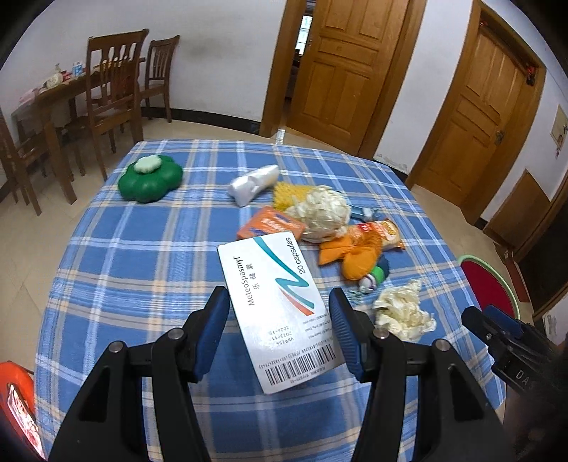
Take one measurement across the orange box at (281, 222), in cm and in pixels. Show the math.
Physical size ≈ 5.1 cm
Edges: (247, 222), (303, 223)
Size in the image = √((303 − 247)² + (223 − 222)²) = 56 px
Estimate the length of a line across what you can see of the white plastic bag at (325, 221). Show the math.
Physical size ≈ 5.4 cm
Edges: (307, 193), (336, 237)
Size in the image = √((336 − 307)² + (237 − 193)²) = 53 px
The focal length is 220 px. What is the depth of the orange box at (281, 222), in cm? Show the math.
Distance from the camera = focal length × physical size / size in the image = 220 × 5.1 / 56 = 20.0 cm
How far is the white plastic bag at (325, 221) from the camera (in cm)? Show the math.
Distance from the camera = focal length × physical size / size in the image = 220 × 5.4 / 53 = 22.4 cm
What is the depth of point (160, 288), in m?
0.173
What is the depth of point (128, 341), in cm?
13.2
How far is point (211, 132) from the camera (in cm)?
169.4
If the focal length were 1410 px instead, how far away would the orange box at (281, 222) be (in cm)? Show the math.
Distance from the camera = focal length × physical size / size in the image = 1410 × 5.1 / 56 = 128.4 cm
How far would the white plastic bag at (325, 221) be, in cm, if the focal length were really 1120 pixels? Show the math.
Distance from the camera = focal length × physical size / size in the image = 1120 × 5.4 / 53 = 114.1 cm
